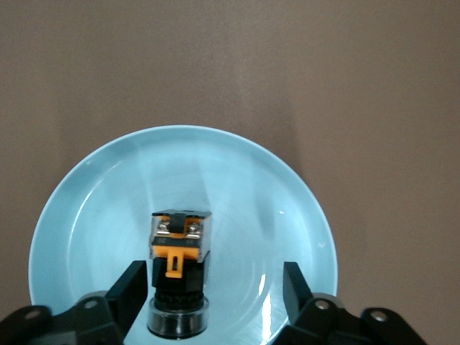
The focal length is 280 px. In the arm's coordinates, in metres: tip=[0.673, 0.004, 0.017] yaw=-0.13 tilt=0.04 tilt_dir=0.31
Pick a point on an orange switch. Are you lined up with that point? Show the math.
Orange switch: at (179, 269)
Spot straight below the gripper: (215, 267)
Offset right in the image ≈ -0.019 m
Offset up in the image ≈ 0.013 m
Image right, in the arm's axes = (cos(yaw), sin(yaw)) = (cos(-0.13), sin(-0.13)) = (0.992, -0.130)
Image up, in the arm's axes = (-sin(yaw), cos(yaw)) = (0.130, 0.992)
Move = offset right * image right + offset up * image up = -0.019 * (0.992, -0.130) + 0.013 * (0.130, 0.992) = (-0.017, 0.015) m
New position = tip + move = (0.673, 0.004) + (-0.017, 0.015) = (0.656, 0.019) m
Distance to move = sqrt((-0.017)^2 + 0.015^2) = 0.023 m
Lined up (within 0.02 m)? 0.023 >= 0.02, so no
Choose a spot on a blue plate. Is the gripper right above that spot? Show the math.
Blue plate: at (100, 194)
Spot straight below the gripper: (215, 267)
Offset right in the image ≈ -0.071 m
Offset up in the image ≈ 0.050 m
Image right, in the arm's axes = (cos(yaw), sin(yaw)) = (cos(-0.13), sin(-0.13)) = (0.992, -0.130)
Image up, in the arm's axes = (-sin(yaw), cos(yaw)) = (0.130, 0.992)
Move = offset right * image right + offset up * image up = -0.071 * (0.992, -0.130) + 0.050 * (0.130, 0.992) = (-0.064, 0.059) m
New position = tip + move = (0.673, 0.004) + (-0.064, 0.059) = (0.609, 0.063) m
Distance to move = sqrt((-0.064)^2 + 0.059^2) = 0.087 m
Lined up (within 0.02 m)? 0.087 >= 0.02, so no
